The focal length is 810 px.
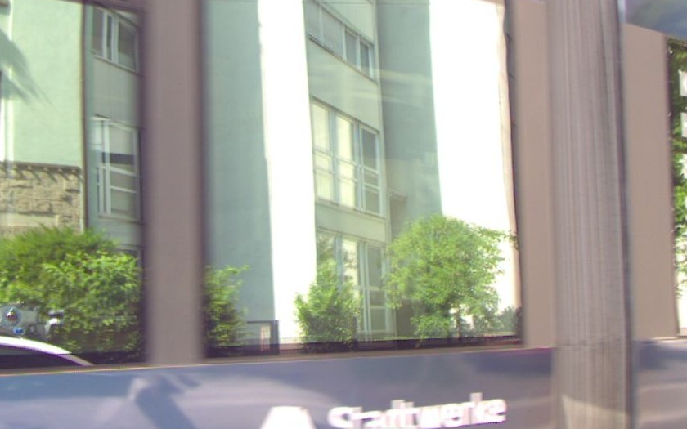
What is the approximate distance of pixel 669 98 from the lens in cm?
385

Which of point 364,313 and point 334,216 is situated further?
point 334,216

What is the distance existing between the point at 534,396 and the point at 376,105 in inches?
47.2

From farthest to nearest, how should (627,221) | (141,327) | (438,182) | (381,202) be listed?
(141,327), (627,221), (438,182), (381,202)

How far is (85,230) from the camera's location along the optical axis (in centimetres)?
457

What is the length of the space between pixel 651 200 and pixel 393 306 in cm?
134

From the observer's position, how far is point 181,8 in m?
2.30

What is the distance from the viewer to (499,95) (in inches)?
130

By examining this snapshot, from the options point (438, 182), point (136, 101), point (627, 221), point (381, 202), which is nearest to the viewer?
point (381, 202)

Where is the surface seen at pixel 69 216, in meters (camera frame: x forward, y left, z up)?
(4.52, 1.59, 0.00)

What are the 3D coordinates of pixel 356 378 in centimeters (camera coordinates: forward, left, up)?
(259, -4, -51)

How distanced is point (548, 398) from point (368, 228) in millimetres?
925

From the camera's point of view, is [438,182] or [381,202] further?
[438,182]

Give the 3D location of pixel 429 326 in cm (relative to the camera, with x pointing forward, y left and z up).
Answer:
(308, -31, -41)

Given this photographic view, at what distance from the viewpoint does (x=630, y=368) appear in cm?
360

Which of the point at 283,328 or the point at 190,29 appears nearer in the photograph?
the point at 190,29

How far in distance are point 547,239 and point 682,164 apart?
3.35 feet

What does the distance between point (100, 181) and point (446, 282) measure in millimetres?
2358

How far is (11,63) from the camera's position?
13.6 ft

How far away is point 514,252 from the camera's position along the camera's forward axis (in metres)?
3.35

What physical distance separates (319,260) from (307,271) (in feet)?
0.20

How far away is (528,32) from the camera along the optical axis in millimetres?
3436

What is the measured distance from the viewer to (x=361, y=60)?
2.97m
